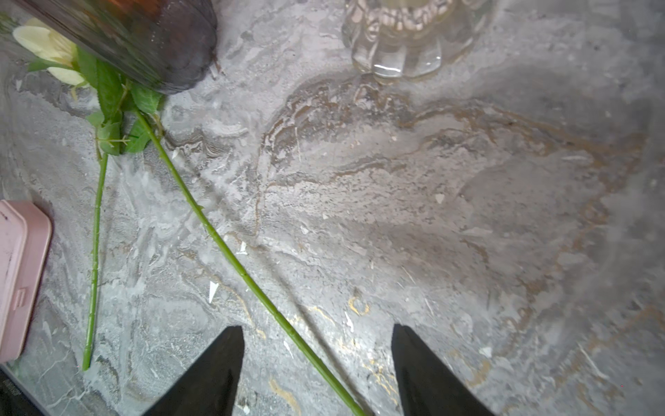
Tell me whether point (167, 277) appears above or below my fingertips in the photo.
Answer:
above
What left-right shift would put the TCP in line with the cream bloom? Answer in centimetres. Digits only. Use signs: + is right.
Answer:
-27.4
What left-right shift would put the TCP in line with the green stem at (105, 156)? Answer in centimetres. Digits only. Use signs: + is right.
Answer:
-23.6
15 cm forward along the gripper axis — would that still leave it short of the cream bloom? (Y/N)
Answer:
Y
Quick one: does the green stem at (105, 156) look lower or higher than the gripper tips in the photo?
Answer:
higher
